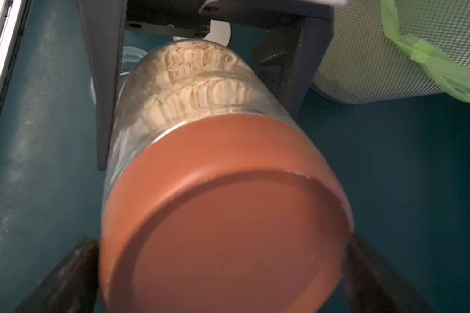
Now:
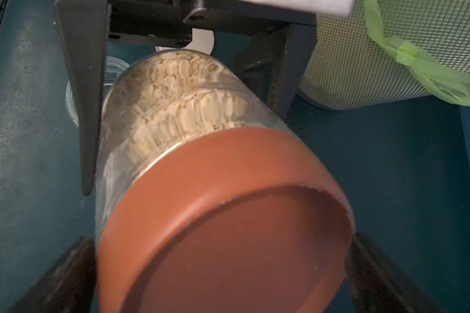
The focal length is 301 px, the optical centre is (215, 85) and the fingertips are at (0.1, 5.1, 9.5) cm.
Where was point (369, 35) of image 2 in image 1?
[384, 32]
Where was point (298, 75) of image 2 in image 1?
[312, 69]
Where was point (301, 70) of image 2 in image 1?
[315, 64]
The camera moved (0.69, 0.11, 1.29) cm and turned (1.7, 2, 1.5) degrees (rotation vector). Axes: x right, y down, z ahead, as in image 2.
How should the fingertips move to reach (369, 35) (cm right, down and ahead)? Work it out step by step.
Match in image 1: (384, 32)
Lens distortion: small
Without the rotation = (384, 32) rotated by (-1.7, -2, -1.5) degrees = (368, 38)
Shift in y = 38 - 35 = 3 px, too small to triangulate
Depth by eye: about 27.9 cm
Right of the camera: about 14.2 cm
Down from the camera: about -4.3 cm
From the fingertips = (right, down, depth) - fingertips = (14.2, -4.3, 27.9) - (0.1, 5.1, 9.5) = (14.1, -9.4, 18.4) cm
Between the fingers? no
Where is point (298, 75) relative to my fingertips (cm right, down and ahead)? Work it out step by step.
Match in image 1: (312, 69)
Lens distortion: small
Without the rotation = (312, 69) rotated by (-1.7, -2, -1.5) degrees = (300, 76)
Shift in x = 300 - 298 = 2 px, too small to triangulate
Depth by eye: about 16.0 cm
Right of the camera = (x - centre x) * depth / focal length = (298 - 215) * 16.0 / 301 = 4.4 cm
Down from the camera = (y - centre y) * depth / focal length = (75 - 85) * 16.0 / 301 = -0.5 cm
From the fingertips = (right, down, depth) - fingertips = (4.4, -0.5, 16.0) - (0.1, 5.1, 9.5) = (4.3, -5.6, 6.5) cm
Between the fingers? no
